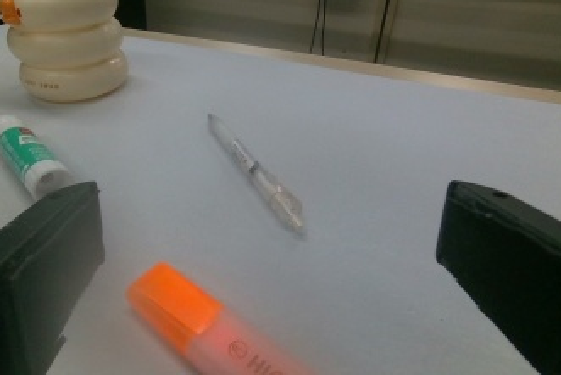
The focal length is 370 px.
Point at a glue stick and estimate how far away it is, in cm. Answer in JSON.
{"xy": [41, 172], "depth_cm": 21.3}
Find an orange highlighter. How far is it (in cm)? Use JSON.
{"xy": [222, 347], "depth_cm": 13.6}
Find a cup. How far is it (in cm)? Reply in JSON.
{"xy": [56, 9], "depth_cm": 29.4}
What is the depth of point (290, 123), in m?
0.31
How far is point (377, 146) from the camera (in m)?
0.28
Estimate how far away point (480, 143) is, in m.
0.28
